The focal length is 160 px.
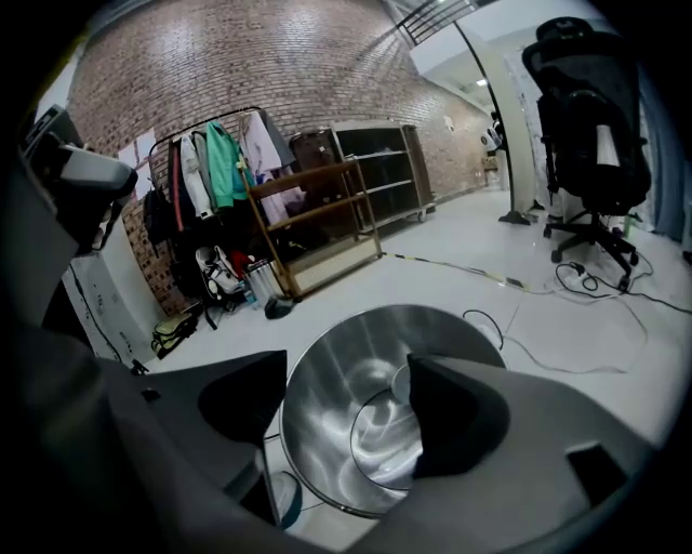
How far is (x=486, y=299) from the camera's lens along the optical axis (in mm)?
455

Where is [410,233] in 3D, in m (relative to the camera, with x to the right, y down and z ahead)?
(0.532, -0.347, 1.310)

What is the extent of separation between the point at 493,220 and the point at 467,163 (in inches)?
84.40

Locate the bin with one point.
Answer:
(347, 401)

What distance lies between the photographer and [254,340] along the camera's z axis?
680 mm

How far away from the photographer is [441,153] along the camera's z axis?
6.193 feet

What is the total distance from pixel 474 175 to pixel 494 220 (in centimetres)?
225.9

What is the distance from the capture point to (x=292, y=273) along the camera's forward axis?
806 millimetres

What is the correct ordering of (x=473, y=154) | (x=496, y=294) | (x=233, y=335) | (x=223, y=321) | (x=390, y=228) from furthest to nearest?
(x=473, y=154) → (x=390, y=228) → (x=223, y=321) → (x=233, y=335) → (x=496, y=294)

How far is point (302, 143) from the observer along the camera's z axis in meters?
0.891

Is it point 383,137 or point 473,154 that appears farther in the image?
point 473,154

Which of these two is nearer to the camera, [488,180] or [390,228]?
[390,228]

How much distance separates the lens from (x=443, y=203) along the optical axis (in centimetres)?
202.7

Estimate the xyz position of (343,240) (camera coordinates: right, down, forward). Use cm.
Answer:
(-2.9, -24.0, 115.2)

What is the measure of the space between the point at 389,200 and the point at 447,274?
1.081 meters

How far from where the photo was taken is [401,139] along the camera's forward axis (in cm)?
113.1

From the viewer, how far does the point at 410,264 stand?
0.840 m

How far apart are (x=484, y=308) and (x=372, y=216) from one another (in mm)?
745
